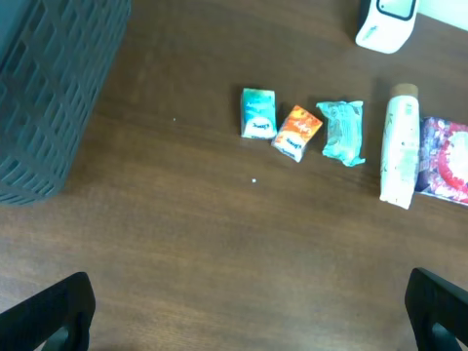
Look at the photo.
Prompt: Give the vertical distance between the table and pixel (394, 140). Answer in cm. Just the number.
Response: 3.4

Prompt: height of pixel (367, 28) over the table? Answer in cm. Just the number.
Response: 4.0

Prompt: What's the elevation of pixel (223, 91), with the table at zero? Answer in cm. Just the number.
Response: 0.0

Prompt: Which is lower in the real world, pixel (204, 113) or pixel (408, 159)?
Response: pixel (204, 113)

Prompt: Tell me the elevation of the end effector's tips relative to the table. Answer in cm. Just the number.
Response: 35.4

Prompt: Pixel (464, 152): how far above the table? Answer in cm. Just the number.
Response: 6.3

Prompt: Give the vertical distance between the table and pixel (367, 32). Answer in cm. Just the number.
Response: 3.2

